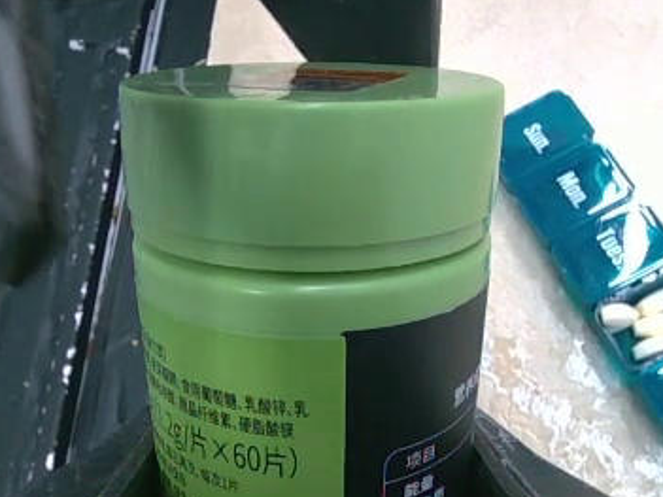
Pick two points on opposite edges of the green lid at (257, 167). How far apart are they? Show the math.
Physical size: about 4.4 cm
Opposite edges: (125, 167), (495, 167)
Apparent size = 495 - 125 = 370 px
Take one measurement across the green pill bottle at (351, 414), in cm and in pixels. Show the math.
Physical size: about 4.3 cm
Opposite edges: (153, 414), (473, 414)
Apparent size = 473 - 153 = 320 px
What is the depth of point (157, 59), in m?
0.383
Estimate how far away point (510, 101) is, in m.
0.329
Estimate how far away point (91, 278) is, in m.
0.352
